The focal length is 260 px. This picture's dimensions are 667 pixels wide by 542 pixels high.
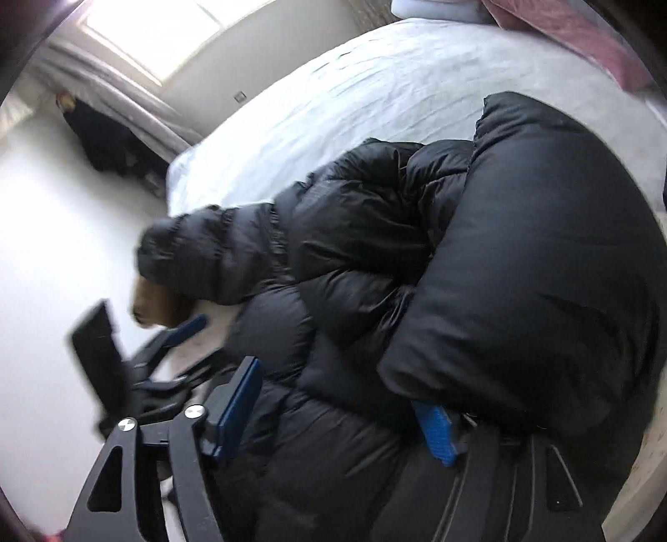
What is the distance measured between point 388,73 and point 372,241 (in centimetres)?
65.1

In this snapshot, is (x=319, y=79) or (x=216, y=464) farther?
(x=319, y=79)

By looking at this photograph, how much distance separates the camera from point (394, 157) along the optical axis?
229 millimetres

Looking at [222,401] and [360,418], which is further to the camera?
[360,418]

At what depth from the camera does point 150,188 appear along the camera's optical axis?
1.472 metres

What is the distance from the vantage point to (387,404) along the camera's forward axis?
225 mm

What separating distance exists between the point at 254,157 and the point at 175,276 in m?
0.401

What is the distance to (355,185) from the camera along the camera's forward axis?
0.245 m

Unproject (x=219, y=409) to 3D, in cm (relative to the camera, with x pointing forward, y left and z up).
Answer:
(7.7, 4.0, -4.2)

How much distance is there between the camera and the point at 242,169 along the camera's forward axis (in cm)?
63.1

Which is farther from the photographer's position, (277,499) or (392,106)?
(392,106)

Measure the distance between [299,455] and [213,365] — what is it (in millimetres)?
135

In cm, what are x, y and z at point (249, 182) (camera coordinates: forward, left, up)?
(58.2, 21.4, 27.2)

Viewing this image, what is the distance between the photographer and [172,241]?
1.433 ft

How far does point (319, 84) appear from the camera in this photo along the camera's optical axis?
659 mm

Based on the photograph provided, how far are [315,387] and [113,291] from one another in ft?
4.435

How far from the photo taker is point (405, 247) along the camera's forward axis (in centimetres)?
22.9

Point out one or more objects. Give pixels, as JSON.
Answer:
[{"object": "folded sleeve", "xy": [521, 271]}]
